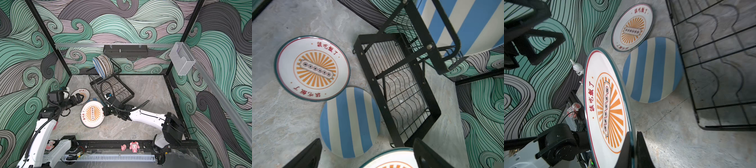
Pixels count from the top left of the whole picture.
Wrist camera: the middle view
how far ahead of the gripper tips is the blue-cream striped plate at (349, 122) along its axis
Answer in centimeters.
16.9 centimeters
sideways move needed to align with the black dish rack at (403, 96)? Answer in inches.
Right by 6.3 inches
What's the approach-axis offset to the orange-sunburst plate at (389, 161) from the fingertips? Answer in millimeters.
29 millimeters
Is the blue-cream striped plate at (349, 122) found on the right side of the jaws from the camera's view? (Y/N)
N
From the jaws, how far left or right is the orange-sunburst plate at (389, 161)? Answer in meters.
Right by 0.037 meters
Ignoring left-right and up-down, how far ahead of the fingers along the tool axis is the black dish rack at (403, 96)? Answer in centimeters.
29.7 centimeters
